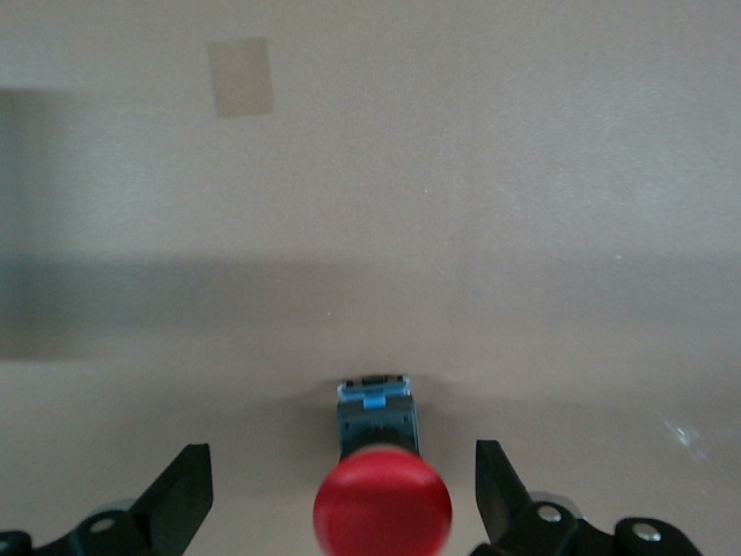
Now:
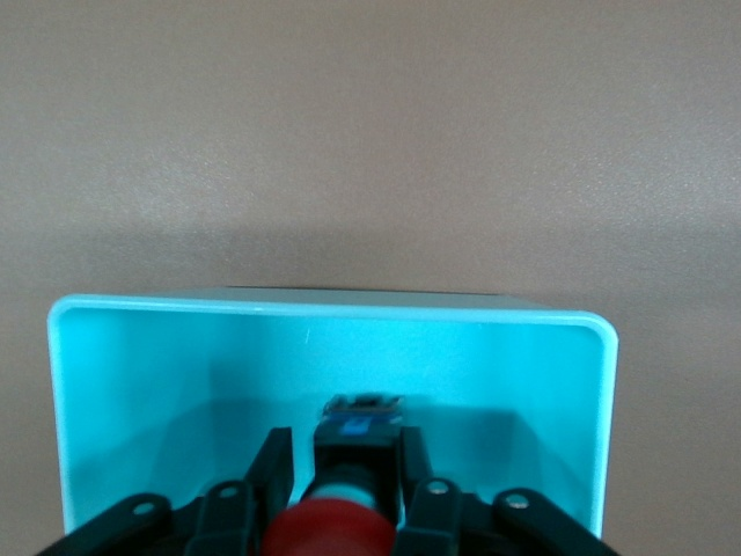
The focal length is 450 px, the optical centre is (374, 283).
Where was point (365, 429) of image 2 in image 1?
moved
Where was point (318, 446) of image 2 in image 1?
moved
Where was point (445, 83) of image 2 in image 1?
out of view
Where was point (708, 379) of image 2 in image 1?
[98, 166]
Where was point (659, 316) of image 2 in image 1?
[47, 106]
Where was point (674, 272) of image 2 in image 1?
[54, 62]
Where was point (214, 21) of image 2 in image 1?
out of view
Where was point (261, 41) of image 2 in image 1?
out of view
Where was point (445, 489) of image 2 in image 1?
on the gripper
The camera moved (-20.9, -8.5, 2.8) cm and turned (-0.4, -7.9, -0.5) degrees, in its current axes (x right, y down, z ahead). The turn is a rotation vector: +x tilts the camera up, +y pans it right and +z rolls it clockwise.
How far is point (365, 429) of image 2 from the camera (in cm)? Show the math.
In image 1: it moved, so can't triangulate
Depth by eye ≈ 14.6 cm
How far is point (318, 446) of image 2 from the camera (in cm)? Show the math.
In image 1: it moved, so can't triangulate
Depth by eye ≈ 13.6 cm
